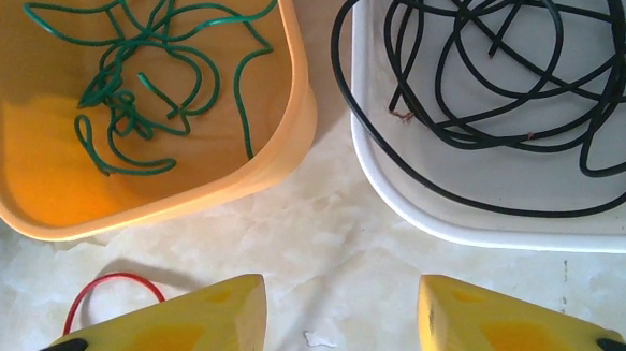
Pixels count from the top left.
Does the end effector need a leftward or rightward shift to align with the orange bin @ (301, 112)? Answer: left
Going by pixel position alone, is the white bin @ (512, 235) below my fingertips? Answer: no
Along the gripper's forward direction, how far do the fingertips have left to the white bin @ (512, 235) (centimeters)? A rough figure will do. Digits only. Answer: 5
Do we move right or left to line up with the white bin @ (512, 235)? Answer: right
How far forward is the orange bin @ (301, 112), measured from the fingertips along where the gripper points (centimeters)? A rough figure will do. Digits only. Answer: 9
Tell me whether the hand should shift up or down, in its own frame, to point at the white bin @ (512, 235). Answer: down
